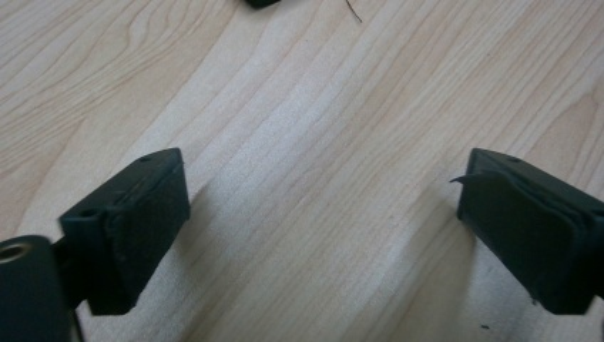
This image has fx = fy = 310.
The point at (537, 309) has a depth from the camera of 8.8 cm.
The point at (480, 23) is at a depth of 13.1 cm.
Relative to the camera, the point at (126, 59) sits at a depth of 12.2 cm.
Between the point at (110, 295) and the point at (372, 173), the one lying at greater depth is the point at (372, 173).
